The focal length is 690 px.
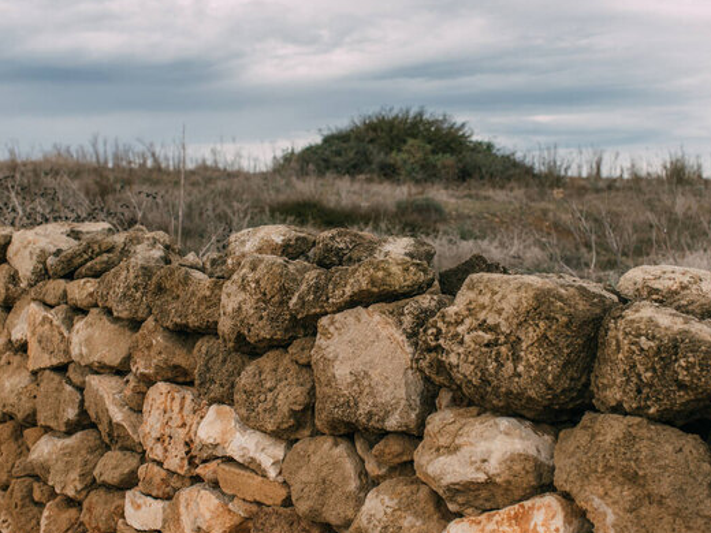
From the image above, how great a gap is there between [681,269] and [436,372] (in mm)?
905

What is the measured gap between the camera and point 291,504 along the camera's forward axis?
2.22 m

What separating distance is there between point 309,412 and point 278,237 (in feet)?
2.30

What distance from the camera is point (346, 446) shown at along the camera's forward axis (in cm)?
205

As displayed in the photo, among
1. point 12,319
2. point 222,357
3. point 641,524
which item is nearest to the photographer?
point 641,524

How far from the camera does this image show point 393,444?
6.20 feet

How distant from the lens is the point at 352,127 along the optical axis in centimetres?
1675

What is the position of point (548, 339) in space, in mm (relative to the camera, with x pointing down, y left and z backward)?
(166, -440, -1553)

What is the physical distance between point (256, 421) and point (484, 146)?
48.0ft

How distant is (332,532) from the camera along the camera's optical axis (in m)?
2.11

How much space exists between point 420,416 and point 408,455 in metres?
0.13

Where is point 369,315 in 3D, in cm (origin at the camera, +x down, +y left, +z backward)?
(14, -4, -198)

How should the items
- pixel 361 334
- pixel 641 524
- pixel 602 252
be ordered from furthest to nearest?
1. pixel 602 252
2. pixel 361 334
3. pixel 641 524

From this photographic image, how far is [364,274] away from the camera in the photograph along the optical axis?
196 centimetres

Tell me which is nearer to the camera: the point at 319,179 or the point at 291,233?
the point at 291,233

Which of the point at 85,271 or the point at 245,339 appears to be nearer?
the point at 245,339

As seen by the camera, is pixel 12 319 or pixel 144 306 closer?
pixel 144 306

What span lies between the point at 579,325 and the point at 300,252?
4.17 feet

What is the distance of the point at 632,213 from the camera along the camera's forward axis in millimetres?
7963

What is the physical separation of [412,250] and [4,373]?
8.35 feet

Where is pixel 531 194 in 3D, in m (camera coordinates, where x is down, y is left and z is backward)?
(-1.12, -2.74, -10.66)

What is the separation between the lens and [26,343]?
3.52 meters

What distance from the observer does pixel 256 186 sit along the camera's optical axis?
9379 mm
